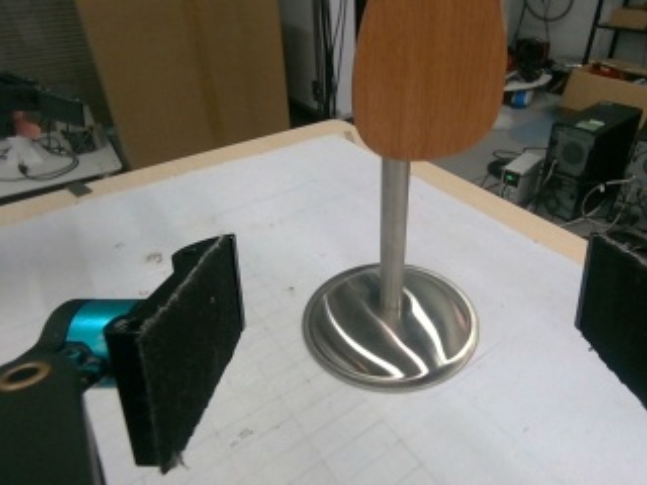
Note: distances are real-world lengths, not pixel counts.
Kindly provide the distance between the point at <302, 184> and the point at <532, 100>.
2.88 m
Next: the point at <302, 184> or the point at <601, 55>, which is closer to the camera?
the point at <302, 184>
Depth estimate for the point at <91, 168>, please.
2.04 m
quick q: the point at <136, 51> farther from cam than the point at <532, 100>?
no
